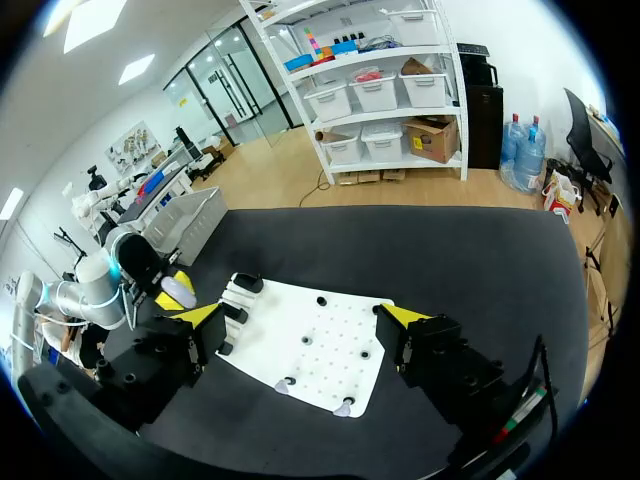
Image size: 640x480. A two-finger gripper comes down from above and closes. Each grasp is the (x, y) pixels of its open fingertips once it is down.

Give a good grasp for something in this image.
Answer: [[289, 364], [290, 407]]

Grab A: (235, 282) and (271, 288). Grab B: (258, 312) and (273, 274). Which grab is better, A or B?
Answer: A

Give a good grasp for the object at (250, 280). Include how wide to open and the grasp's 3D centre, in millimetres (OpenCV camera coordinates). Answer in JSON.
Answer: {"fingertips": [[241, 299], [257, 272]], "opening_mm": 58, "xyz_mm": [-101, 91, 353]}

